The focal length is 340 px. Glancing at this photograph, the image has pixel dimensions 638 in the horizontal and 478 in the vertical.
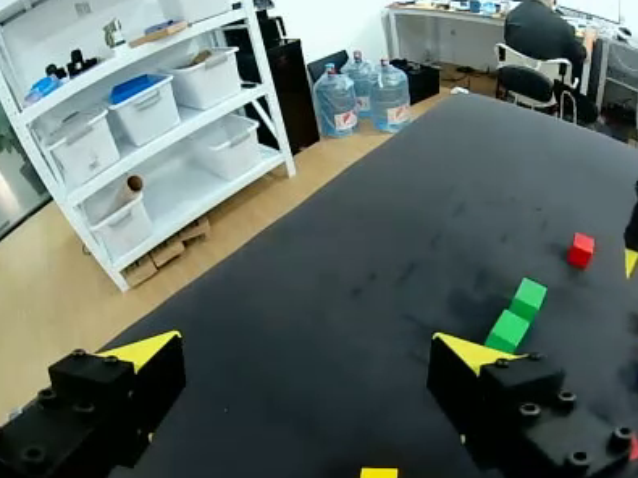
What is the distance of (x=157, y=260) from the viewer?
153.6 centimetres

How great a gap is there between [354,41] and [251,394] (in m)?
2.71

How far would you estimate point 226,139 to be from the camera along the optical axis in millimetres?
1668

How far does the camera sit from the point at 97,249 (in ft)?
4.24

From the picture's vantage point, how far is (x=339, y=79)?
197.3 centimetres

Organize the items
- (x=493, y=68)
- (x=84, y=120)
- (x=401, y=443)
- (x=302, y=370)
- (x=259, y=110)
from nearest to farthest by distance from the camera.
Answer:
(x=401, y=443)
(x=302, y=370)
(x=84, y=120)
(x=259, y=110)
(x=493, y=68)

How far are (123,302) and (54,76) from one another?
1.08 meters

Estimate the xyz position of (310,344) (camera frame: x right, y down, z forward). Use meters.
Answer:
(-0.008, 0.117, 0.364)

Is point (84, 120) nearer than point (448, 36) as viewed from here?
Yes

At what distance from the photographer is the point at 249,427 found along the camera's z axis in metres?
0.30

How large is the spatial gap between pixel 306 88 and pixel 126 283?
147.3cm

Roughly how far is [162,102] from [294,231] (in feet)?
3.62

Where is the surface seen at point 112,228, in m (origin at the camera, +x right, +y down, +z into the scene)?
(-0.923, -0.033, 1.323)

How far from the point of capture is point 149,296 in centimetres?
145.5

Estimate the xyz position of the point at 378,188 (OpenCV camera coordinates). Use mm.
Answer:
(98, -83, 547)

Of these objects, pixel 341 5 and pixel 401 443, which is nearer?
pixel 401 443

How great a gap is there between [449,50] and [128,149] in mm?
3019

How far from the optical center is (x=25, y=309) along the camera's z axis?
4.823ft

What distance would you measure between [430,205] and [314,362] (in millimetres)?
290

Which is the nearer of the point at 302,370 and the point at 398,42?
the point at 302,370

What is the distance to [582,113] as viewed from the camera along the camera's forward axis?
1.13 m

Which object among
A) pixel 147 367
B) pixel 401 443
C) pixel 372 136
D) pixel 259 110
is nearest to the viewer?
pixel 147 367

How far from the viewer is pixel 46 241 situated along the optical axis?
1.94 meters
